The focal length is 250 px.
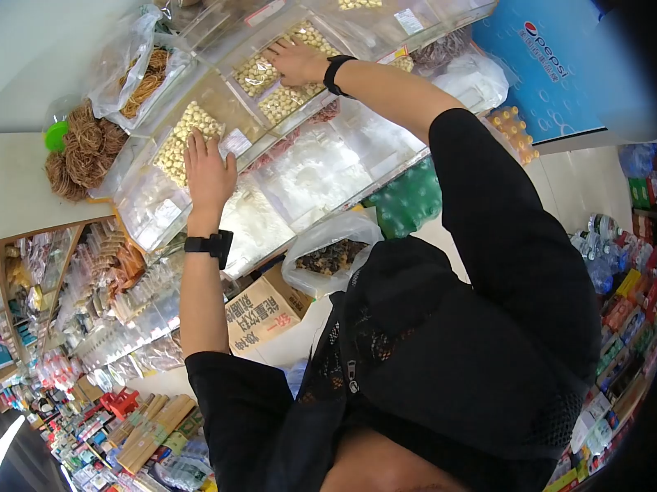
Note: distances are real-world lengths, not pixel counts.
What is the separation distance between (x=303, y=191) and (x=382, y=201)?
28.5 centimetres

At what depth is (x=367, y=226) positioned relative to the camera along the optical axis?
0.72m

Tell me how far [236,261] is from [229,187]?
48.5 centimetres

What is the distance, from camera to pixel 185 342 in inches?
12.09

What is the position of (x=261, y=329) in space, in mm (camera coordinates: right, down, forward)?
(-217, 280, 786)

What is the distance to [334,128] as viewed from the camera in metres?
0.68

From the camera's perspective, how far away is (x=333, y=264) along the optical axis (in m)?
0.82

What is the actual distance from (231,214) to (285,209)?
0.589ft

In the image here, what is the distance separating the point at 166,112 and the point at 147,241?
0.34 m

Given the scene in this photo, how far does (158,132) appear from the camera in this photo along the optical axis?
447 mm

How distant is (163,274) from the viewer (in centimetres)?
74.7

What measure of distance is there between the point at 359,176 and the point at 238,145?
0.40 metres

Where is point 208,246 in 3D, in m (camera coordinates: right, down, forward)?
(-0.175, 0.002, 0.340)

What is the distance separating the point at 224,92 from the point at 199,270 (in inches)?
14.68

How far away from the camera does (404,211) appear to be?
85.3cm

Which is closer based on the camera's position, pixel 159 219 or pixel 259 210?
pixel 159 219

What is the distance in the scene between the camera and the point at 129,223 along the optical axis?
1.690ft

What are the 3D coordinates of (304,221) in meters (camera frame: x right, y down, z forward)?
(-0.071, -0.075, 0.757)

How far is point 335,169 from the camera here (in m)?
0.72
